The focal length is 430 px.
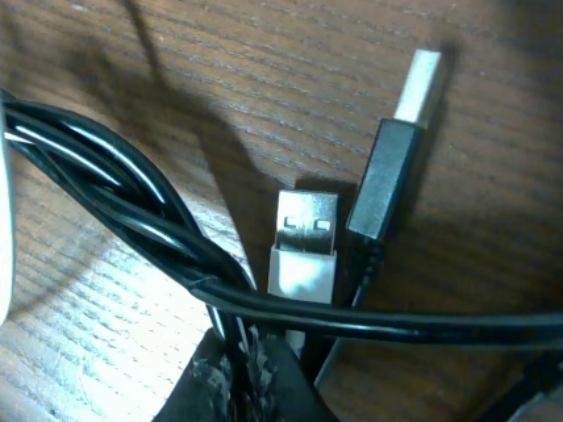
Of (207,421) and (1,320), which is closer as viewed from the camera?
(207,421)

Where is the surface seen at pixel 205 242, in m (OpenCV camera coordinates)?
(-0.015, 0.006, 0.082)

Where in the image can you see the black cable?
(90, 150)

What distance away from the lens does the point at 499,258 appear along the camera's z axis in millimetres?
86

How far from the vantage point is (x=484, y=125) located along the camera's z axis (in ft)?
0.28

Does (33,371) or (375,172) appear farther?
(33,371)

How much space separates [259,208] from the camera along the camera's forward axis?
0.09 m

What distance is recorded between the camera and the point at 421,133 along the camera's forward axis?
86mm

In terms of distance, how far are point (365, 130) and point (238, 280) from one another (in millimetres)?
40

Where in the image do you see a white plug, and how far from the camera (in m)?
[303, 239], 0.089 m

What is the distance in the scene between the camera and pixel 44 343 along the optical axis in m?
0.10

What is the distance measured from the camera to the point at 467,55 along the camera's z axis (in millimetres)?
86

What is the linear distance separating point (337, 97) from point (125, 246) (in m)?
0.06

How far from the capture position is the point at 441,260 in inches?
3.47

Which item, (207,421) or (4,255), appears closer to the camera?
(207,421)

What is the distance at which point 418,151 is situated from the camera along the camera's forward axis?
0.09m

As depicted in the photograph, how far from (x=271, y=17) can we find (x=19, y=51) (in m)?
0.07

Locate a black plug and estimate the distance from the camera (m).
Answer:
(386, 180), 0.085 m

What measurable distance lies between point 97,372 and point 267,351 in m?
0.05

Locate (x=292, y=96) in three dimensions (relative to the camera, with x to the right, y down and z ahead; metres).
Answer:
(0.002, -0.024, 0.092)
